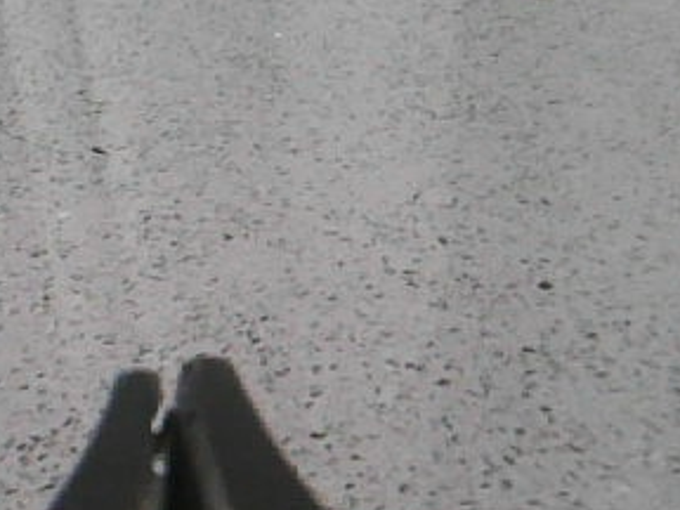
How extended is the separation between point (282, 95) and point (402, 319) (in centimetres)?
11.4

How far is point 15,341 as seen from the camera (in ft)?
0.818

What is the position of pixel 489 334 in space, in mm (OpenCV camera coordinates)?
(31, 17, 260)

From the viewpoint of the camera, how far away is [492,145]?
1.088 feet

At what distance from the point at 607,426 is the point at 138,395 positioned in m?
0.150

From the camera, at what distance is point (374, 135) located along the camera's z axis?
33.3 cm

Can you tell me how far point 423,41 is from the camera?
0.390m

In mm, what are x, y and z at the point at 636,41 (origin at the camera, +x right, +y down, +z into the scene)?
(96, -70, 394)

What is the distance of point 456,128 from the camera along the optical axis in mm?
339

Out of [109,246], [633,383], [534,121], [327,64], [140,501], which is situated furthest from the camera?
[327,64]

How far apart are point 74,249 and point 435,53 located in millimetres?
155

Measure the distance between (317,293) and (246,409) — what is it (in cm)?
16.5

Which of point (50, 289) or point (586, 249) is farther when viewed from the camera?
point (586, 249)

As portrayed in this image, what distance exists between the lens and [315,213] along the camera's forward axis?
29.8cm

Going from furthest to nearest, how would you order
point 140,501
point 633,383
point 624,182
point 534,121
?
point 534,121, point 624,182, point 633,383, point 140,501

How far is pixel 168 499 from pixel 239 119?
25.7 cm

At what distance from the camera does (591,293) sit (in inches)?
10.80

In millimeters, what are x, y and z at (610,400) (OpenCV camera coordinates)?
(52, 28, 245)

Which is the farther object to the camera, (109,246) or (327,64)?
(327,64)

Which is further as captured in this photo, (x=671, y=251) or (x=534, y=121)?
(x=534, y=121)

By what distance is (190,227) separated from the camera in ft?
0.950

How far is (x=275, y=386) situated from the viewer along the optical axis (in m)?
0.243

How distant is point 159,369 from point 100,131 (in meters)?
0.111
